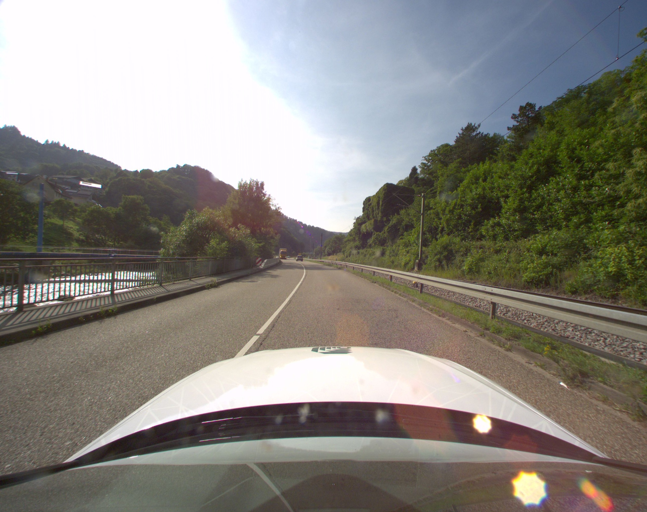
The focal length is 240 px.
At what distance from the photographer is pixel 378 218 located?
51704 mm

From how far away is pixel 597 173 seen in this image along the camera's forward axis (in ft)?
40.2

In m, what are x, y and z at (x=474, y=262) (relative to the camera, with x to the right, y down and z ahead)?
(9.33, 0.47, 15.43)

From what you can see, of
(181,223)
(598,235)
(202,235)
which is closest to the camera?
(598,235)

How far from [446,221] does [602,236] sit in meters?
13.7

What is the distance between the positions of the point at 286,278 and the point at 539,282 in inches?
542

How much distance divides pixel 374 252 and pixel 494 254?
2637 cm

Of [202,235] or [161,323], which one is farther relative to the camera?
[202,235]

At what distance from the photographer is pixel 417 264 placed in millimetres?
22889

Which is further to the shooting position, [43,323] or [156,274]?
[156,274]

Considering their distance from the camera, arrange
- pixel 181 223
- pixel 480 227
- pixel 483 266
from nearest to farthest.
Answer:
pixel 483 266, pixel 480 227, pixel 181 223

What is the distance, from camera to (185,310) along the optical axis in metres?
6.89

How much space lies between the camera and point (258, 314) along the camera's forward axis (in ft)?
20.9

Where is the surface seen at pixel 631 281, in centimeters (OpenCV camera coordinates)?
(976, 86, 778)

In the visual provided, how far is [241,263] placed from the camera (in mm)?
22206

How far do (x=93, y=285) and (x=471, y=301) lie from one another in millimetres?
11904

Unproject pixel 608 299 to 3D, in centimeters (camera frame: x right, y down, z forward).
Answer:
(958, 150, 827)

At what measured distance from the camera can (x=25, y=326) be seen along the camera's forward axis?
15.0ft

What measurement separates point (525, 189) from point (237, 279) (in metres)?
19.9

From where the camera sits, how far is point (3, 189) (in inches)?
2130

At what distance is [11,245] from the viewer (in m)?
56.7

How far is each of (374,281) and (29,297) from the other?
1268 cm

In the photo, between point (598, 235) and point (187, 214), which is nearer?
point (598, 235)
